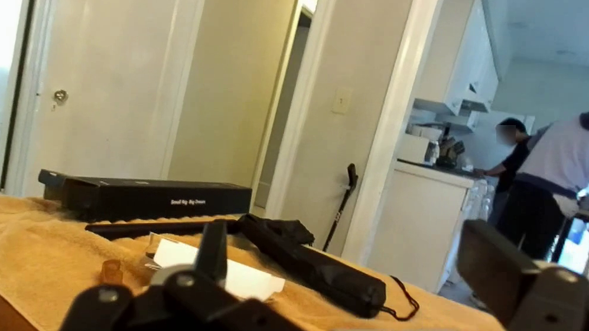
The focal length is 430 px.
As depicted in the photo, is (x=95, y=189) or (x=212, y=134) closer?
(x=95, y=189)

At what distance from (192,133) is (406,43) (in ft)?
5.18

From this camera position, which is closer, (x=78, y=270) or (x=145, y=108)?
(x=78, y=270)

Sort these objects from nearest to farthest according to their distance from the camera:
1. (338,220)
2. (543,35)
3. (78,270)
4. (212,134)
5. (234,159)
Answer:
(78,270) < (338,220) < (212,134) < (234,159) < (543,35)

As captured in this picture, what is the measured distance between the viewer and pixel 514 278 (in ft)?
0.42

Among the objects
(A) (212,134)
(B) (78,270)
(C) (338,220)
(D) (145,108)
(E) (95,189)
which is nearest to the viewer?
(B) (78,270)

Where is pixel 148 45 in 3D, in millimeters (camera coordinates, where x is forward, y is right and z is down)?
(2308, -789, -648)

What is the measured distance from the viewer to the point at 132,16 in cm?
217.1

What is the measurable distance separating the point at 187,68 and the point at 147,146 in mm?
518

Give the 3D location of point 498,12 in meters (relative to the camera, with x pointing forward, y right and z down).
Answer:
(3.841, 1.717, -1.295)

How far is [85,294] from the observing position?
0.340ft

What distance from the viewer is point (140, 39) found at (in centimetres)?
225.1

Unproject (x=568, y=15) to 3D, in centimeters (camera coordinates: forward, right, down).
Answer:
(385.1, 228.7, -126.4)

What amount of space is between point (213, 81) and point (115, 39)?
1.00 metres

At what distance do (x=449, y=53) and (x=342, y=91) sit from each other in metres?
1.44

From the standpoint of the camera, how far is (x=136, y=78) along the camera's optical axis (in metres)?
2.29

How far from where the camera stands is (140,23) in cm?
222.6

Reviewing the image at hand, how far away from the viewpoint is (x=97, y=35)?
2017 millimetres

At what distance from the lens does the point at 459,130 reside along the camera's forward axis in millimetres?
4476

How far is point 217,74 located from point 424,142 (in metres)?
1.54

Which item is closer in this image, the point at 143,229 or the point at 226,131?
the point at 143,229

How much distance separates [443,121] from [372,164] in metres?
2.23

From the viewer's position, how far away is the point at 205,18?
282.9 centimetres
